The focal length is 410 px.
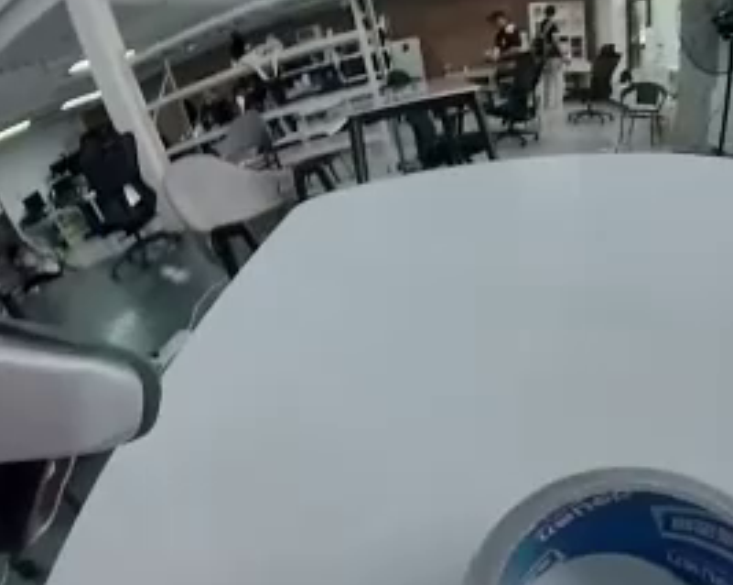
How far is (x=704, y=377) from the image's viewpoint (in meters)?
0.16

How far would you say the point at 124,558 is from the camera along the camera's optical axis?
0.594 ft

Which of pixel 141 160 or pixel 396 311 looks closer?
pixel 396 311

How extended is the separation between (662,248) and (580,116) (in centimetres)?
633.1

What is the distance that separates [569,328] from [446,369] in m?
0.08

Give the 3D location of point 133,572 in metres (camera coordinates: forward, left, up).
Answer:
(0.173, 0.126, -0.129)

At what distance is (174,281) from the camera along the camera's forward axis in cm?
307.7

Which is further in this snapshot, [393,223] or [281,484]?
[393,223]

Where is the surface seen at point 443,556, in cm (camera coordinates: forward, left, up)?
(13.6, -2.6, -10.0)

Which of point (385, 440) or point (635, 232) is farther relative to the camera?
point (635, 232)

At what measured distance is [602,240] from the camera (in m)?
0.30

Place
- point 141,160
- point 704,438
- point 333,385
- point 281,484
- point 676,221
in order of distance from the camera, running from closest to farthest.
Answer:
point 704,438
point 281,484
point 333,385
point 676,221
point 141,160

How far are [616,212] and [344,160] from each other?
4.15m

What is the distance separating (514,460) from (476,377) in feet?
0.19

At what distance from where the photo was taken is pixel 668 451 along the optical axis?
138 mm

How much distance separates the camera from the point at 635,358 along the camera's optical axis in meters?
0.19

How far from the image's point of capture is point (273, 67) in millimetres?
3307

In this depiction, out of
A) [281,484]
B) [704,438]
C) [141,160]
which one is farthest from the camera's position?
[141,160]

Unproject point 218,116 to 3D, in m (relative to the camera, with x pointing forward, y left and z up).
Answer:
(3.672, 1.286, 1.525)

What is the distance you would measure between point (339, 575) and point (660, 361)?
0.19 meters

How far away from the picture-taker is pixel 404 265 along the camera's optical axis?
34.5 cm

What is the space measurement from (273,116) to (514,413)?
373.9cm

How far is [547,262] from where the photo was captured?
0.29m
